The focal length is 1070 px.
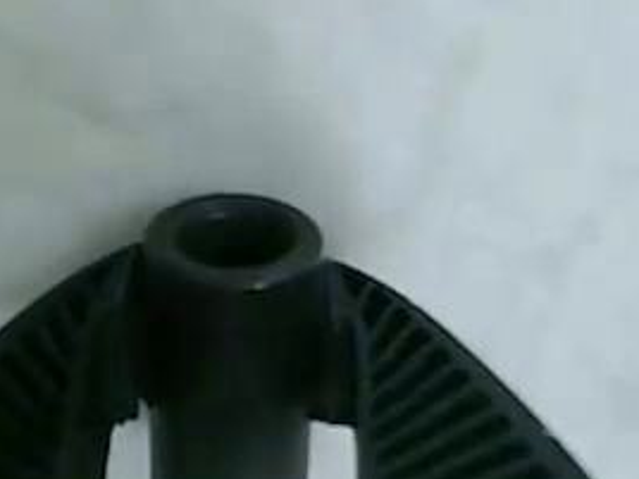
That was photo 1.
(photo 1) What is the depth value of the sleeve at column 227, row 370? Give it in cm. 11.6 cm
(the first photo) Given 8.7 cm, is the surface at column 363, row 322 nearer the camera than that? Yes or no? no
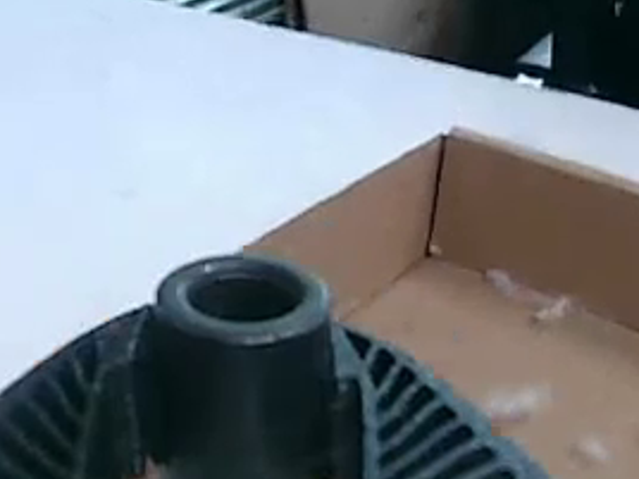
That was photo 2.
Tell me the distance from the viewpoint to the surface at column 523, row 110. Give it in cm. 43.6 cm
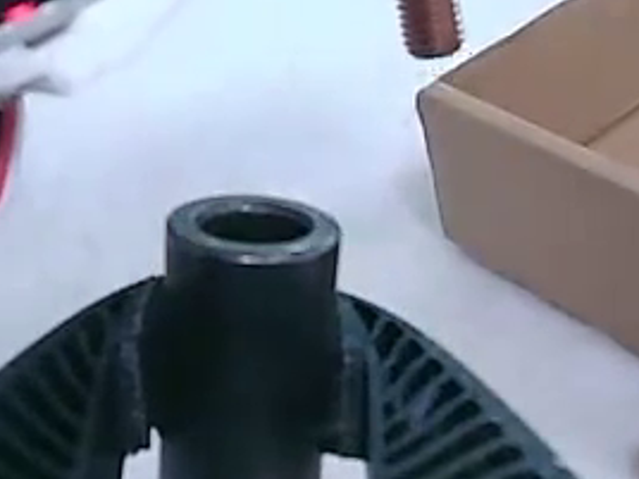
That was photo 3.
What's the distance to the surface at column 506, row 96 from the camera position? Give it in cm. 23.9 cm
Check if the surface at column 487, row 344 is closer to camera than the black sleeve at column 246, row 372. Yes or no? no
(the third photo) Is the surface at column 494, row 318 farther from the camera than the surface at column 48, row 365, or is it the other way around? the surface at column 494, row 318
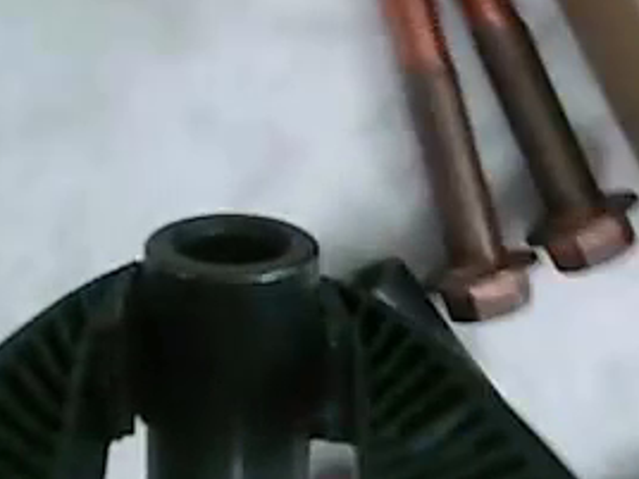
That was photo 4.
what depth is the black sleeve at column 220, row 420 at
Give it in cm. 11.9 cm
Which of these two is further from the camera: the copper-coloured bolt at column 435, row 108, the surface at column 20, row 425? the copper-coloured bolt at column 435, row 108
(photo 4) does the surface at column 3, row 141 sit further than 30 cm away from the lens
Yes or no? no
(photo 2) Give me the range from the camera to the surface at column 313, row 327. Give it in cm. 11.5 cm
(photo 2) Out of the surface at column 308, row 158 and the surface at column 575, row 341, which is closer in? the surface at column 575, row 341
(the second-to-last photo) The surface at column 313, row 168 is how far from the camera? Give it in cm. 30.1 cm
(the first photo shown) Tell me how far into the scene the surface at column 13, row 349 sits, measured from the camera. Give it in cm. 10.8 cm
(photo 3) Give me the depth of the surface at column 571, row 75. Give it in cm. 25.1 cm
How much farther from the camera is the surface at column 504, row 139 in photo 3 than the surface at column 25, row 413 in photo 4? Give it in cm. 10.5 cm
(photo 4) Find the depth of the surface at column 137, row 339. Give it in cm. 12.0 cm
